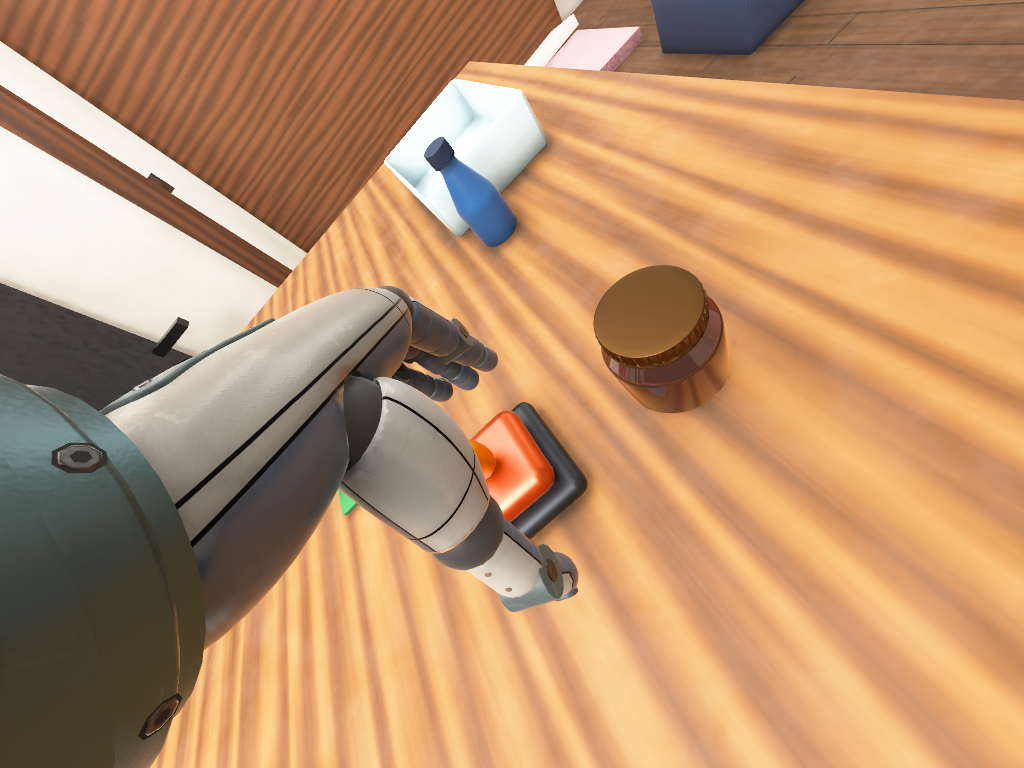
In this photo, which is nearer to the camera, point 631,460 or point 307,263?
point 631,460

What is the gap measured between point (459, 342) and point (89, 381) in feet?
6.634

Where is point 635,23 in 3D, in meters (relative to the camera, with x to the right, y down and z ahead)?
(0.663, -1.935, 1.956)

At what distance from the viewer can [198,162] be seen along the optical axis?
6.602 ft

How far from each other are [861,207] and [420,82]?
2.729 m

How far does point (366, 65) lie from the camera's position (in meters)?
2.078

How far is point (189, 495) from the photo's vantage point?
0.048 meters

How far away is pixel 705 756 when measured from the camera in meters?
0.205

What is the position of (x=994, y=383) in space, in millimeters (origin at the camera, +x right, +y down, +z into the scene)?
(267, 0, 202)

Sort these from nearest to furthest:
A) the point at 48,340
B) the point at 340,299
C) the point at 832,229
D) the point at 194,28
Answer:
the point at 340,299
the point at 832,229
the point at 48,340
the point at 194,28

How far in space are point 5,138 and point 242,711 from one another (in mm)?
2061

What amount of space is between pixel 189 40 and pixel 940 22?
293.2cm

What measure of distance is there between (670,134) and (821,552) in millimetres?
437

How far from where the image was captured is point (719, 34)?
143.8cm

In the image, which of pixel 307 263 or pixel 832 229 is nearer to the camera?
pixel 832 229

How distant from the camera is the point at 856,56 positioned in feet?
3.792

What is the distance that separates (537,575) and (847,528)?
0.211 m

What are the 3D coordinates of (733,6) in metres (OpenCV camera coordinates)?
(0.803, -1.369, 1.321)

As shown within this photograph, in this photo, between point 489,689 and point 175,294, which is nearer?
point 489,689

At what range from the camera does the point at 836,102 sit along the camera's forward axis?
321 millimetres

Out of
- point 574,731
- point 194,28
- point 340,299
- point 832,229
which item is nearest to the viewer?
point 340,299

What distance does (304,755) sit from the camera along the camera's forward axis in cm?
35.2

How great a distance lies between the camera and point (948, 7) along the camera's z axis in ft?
3.468
